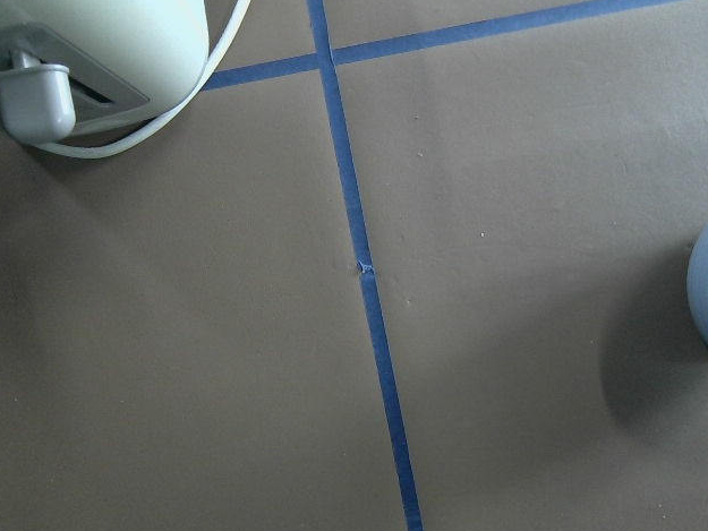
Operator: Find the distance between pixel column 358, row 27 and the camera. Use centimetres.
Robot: 32.9
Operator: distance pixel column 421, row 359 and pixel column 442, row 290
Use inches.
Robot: 1.8
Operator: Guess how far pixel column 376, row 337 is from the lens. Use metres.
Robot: 0.336
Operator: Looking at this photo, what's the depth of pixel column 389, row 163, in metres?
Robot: 0.332
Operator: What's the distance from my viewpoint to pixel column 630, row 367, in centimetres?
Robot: 33.7
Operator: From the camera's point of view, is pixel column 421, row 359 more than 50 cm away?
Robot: No.
